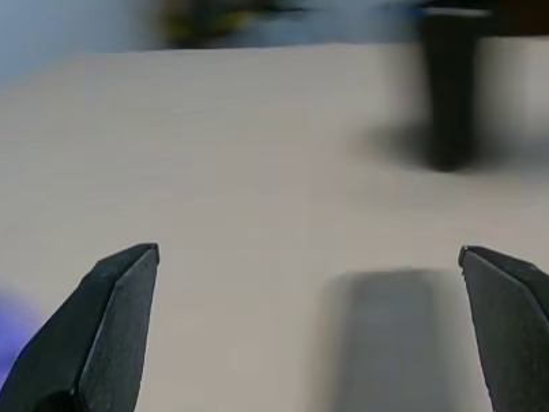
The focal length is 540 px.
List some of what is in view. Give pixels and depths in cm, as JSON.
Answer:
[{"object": "case", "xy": [388, 356], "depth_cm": 25.2}]

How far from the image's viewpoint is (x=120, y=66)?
3.032 ft

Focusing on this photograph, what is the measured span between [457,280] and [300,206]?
0.133 m

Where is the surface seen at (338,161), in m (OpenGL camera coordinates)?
(0.053, 0.037, -0.442)

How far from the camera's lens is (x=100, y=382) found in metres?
0.082

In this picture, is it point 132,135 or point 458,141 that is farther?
point 132,135

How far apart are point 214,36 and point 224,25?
0.140 feet

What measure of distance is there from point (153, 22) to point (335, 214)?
5.152ft

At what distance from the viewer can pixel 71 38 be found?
60.52 inches

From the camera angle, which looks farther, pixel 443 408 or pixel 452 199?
pixel 452 199

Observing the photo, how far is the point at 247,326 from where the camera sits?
11.48 inches

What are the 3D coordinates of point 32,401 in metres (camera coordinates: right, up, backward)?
(-0.033, -0.026, -0.071)

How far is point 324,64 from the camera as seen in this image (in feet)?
2.260

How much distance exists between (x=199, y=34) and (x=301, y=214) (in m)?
1.294

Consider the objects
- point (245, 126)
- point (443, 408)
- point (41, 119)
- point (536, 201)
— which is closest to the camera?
point (443, 408)

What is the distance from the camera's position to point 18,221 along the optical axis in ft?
1.507

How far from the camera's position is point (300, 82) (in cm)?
64.7

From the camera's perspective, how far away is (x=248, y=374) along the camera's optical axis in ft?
0.857
